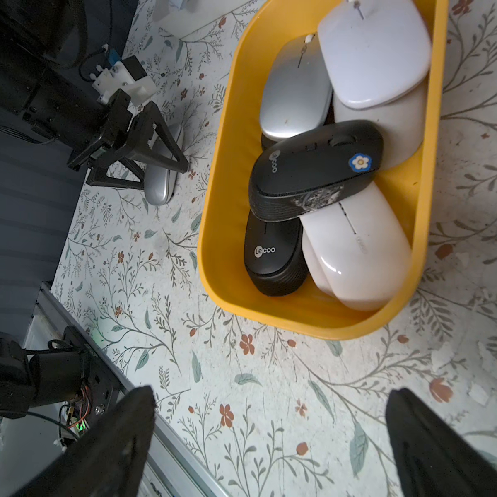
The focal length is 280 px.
How wide do my fingers need to spread to hold the black mouse @ column 319, row 166?
a: 10.2 centimeters
b: 5.0 centimeters

b: 5.0 centimeters

Which is at less depth: the black mouse @ column 319, row 166 or the grey mouse @ column 297, row 92?
a: the black mouse
b: the grey mouse

a: the black mouse

Longest side of the black mouse @ column 319, row 166 — how long?
a: 35.6 centimeters
b: 17.9 centimeters
c: 9.0 centimeters

c: 9.0 centimeters

